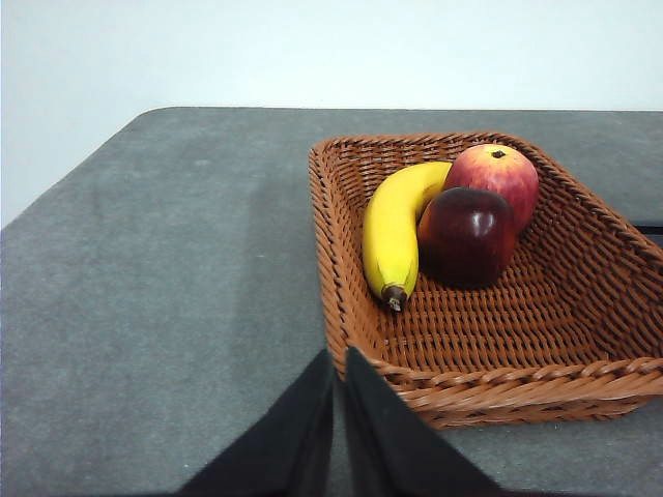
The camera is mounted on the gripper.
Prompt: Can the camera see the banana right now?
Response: yes

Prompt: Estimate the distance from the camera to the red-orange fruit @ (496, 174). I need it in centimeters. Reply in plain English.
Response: Estimated at 34.1 cm.

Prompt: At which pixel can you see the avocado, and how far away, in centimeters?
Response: I don't see an avocado.

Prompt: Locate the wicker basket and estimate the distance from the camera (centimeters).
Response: (488, 377), 19.8 cm

